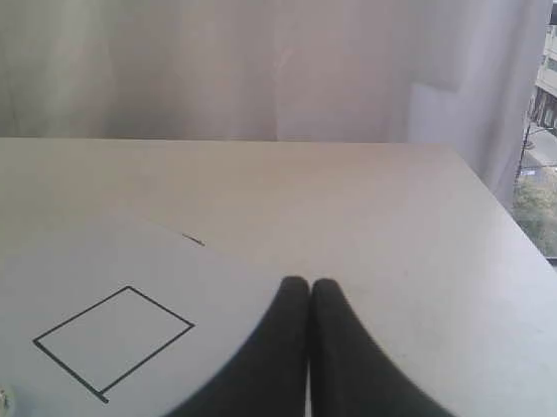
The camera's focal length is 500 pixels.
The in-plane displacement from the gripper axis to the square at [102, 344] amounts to 15.1 cm left and 17.4 cm down.
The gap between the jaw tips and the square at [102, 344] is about 30.9 cm.
